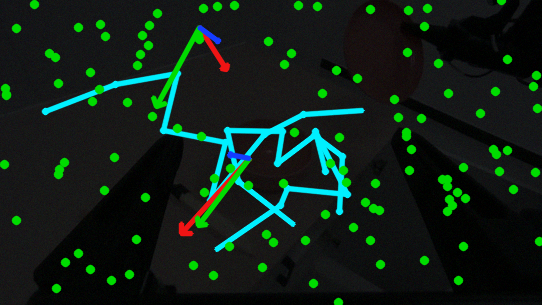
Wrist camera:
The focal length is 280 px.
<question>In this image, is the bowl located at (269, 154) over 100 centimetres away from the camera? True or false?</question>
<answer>False.</answer>
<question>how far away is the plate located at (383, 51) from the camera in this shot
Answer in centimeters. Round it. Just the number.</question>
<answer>50</answer>
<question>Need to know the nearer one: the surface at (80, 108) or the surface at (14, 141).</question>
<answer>surface at (14, 141)</answer>
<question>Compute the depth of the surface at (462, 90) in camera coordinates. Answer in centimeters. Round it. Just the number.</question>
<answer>168</answer>
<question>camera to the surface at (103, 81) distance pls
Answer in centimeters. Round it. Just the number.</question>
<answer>68</answer>
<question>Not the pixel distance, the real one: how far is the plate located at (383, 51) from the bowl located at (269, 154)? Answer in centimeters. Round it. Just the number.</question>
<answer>28</answer>
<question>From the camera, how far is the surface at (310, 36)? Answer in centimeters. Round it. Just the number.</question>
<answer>129</answer>
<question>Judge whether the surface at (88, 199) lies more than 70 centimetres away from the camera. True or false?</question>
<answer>False.</answer>
